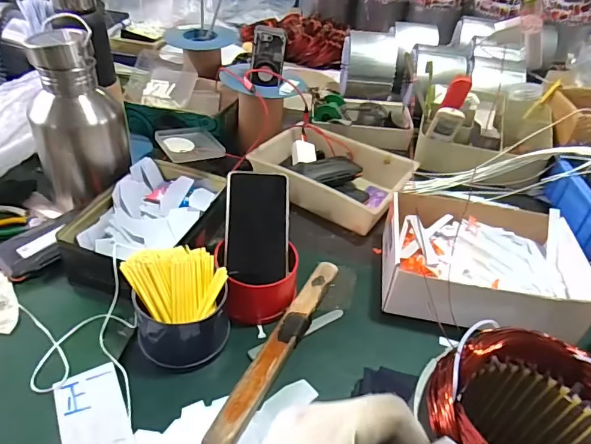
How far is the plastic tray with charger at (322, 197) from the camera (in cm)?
74.1
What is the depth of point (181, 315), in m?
0.428
